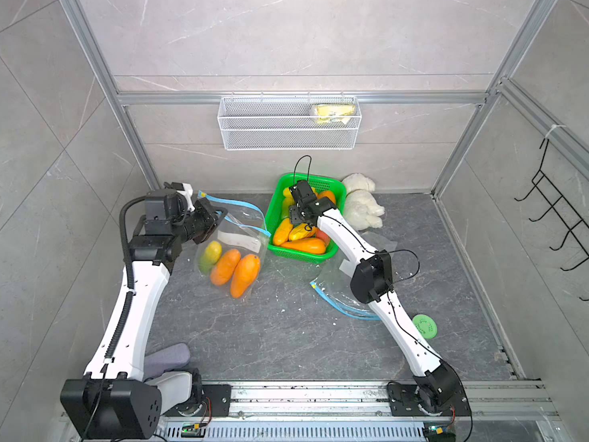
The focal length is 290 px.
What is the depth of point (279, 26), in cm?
79.0
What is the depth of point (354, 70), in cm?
88.4
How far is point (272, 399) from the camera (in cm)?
76.5
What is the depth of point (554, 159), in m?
0.741
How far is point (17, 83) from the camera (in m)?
0.614
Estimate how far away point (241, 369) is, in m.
0.805
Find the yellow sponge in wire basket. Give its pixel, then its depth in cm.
(326, 113), 86.9 cm
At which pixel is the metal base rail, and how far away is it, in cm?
(277, 411), 74.3 cm
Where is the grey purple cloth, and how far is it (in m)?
(177, 356), 0.796 m
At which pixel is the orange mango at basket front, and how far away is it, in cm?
(317, 246), 96.2 cm
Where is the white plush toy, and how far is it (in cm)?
(364, 211), 102.4 cm
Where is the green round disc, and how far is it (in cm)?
(429, 330), 82.2 cm
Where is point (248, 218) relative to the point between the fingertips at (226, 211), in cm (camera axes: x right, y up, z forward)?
4.9, -1.9, 6.3
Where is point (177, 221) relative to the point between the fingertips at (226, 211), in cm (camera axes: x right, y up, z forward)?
-7.0, -2.5, -15.8
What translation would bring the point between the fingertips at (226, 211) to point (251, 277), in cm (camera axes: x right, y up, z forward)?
4.9, -19.8, 13.6
